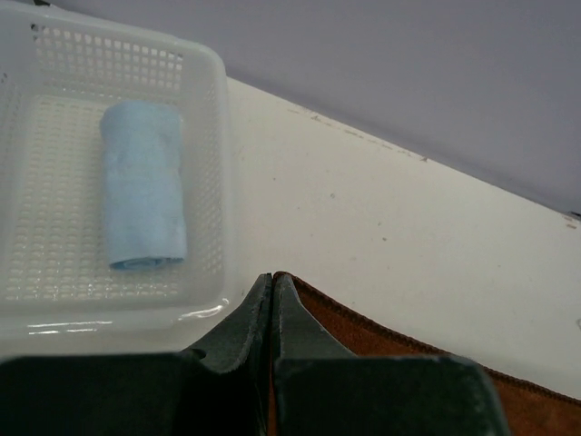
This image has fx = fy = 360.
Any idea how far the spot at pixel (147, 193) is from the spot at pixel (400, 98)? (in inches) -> 17.3 inches
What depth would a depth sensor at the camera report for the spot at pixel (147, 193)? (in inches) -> 14.7 inches
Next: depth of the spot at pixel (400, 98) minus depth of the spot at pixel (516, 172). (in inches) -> -5.1 inches
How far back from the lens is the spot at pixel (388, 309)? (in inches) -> 20.3 inches
